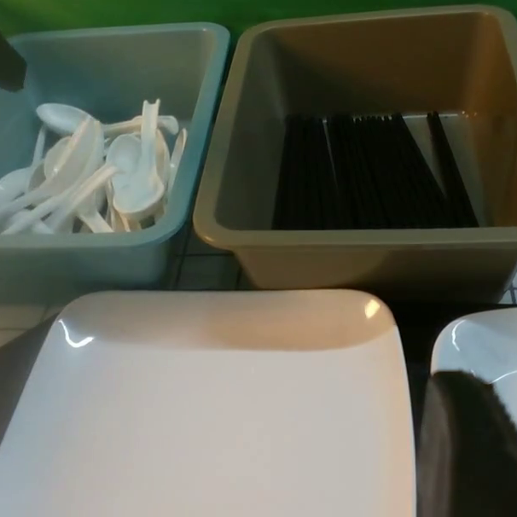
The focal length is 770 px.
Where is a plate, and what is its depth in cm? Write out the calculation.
Position in the image: (216, 403)
Opposite edges: (19, 403), (409, 403)
Size in pixels = 409 − 19 = 390 px
Physical size ≈ 24.3 cm
Depth = focal length × physical size ÷ size in pixels = 770 × 24.3 ÷ 390 = 48.0 cm
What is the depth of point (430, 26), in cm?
66.8
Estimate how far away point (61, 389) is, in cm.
50.6
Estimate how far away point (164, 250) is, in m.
0.519
